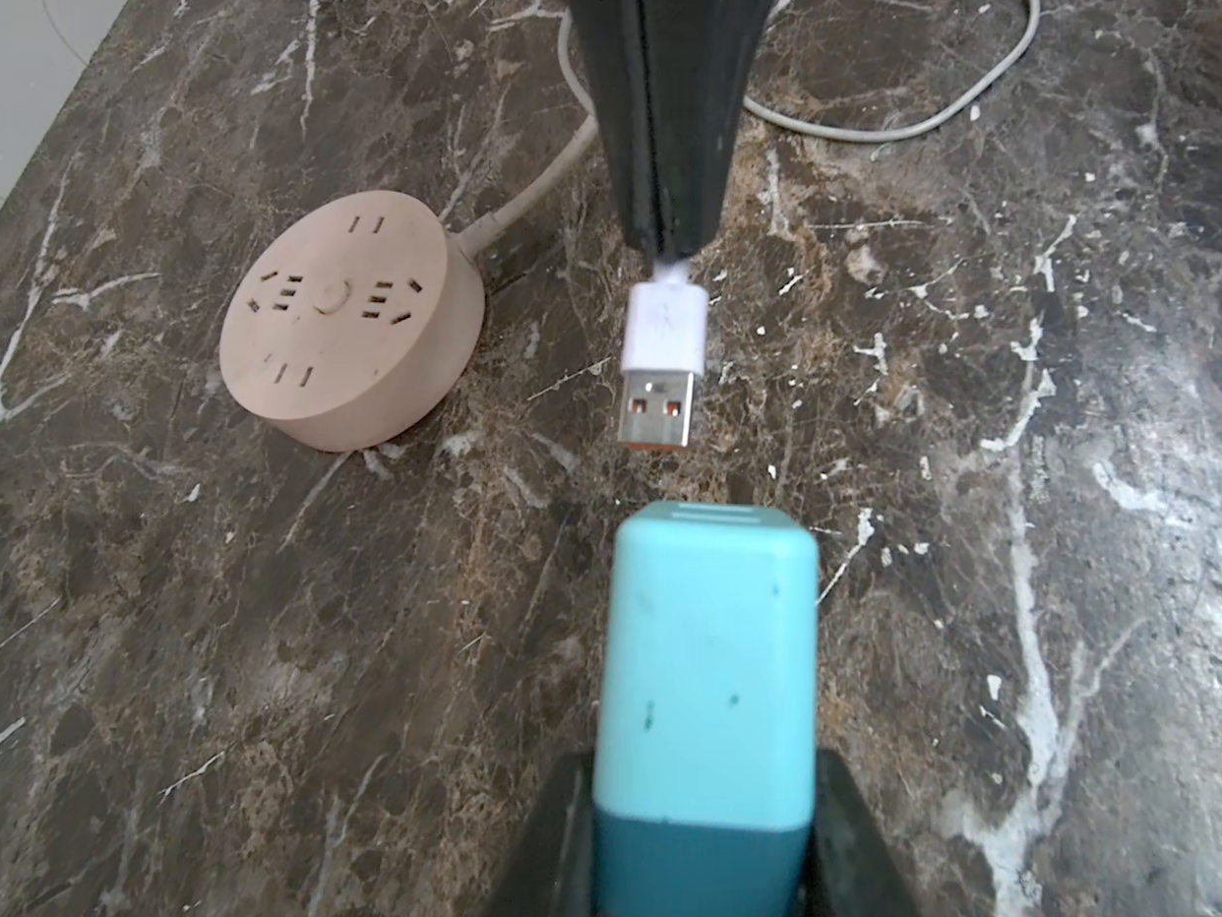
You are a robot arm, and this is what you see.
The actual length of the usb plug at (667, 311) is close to 3 centimetres.
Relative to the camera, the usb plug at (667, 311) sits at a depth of 12 centimetres.
